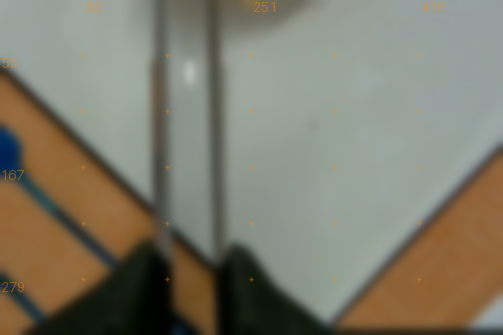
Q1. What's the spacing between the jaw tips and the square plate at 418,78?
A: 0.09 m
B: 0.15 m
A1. B

